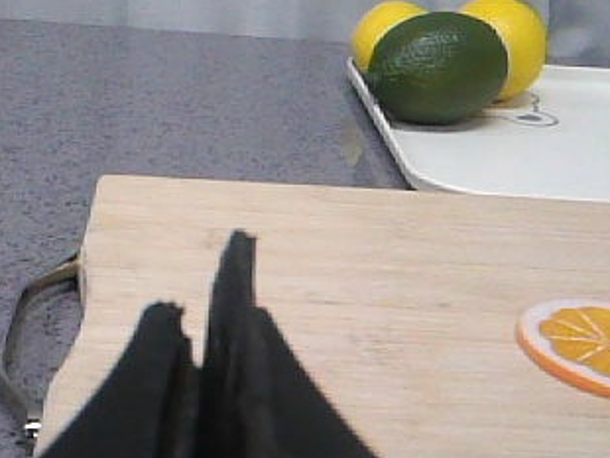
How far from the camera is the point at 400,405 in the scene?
0.908 feet

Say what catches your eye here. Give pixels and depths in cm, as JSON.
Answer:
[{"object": "metal handle", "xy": [34, 341], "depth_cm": 31.0}]

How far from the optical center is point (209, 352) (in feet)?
0.40

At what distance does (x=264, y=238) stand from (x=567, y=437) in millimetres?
138

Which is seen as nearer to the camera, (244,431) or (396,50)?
(244,431)

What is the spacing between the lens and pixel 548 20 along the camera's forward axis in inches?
31.26

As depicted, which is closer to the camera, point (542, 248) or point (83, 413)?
point (83, 413)

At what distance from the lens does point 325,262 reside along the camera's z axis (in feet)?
1.16

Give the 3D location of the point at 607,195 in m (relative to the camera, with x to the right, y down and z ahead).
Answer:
(0.146, -0.017, 0.486)

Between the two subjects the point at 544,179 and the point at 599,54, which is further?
the point at 599,54

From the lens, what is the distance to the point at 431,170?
0.50 meters

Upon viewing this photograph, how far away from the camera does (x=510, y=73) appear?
604 mm

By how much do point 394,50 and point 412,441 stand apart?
330 mm

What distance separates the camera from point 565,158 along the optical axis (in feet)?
1.76

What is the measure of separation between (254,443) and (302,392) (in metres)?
0.01

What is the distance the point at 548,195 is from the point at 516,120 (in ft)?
0.43

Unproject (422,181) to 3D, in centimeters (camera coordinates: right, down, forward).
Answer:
(5.4, -2.2, 45.6)

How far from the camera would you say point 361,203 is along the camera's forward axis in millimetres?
412
